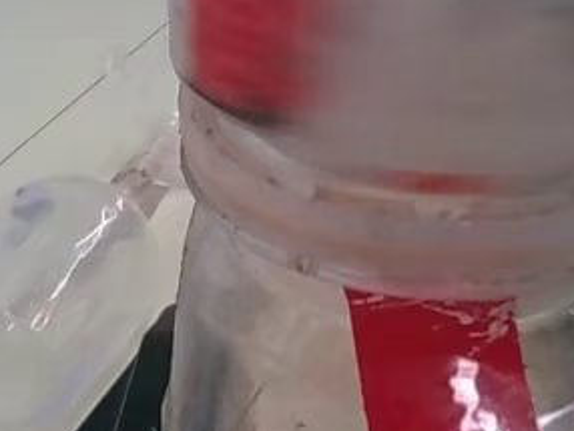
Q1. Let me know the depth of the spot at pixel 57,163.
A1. roughly 0.411 m

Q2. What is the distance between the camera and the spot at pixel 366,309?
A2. roughly 0.060 m

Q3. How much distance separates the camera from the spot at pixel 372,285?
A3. roughly 0.060 m

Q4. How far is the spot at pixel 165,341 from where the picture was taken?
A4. roughly 0.075 m

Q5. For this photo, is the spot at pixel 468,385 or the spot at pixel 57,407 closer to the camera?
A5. the spot at pixel 468,385

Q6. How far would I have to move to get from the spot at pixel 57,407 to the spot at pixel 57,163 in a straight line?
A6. roughly 0.166 m

